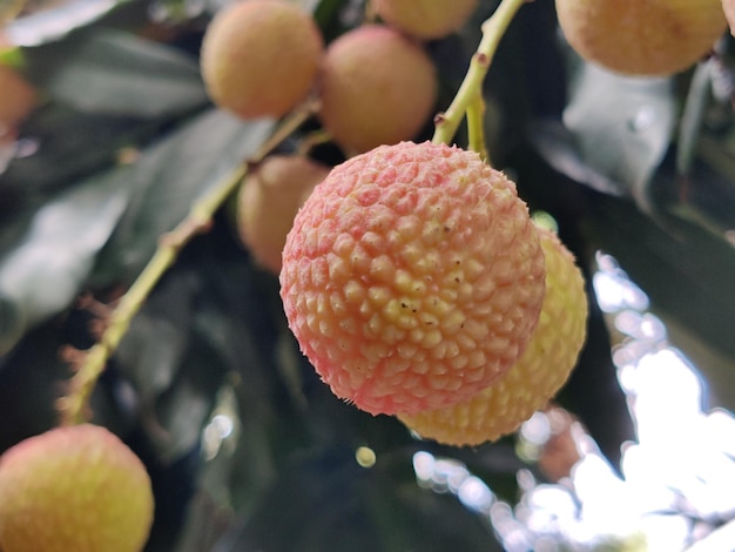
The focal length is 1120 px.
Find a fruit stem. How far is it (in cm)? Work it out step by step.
Pixel: (155, 271)
Opposite edges: (56, 408), (310, 98)
Apparent span = sqrt((310 - 56)^2 + (408 - 98)^2) = 401 px
Actual span: about 7.5 cm
Distance from the camera = focal length * actual span / apparent span = 1120 * 7.5 / 401 = 20.9 cm
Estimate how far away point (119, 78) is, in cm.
27.3
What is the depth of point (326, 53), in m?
0.236
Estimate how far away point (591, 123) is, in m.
0.214
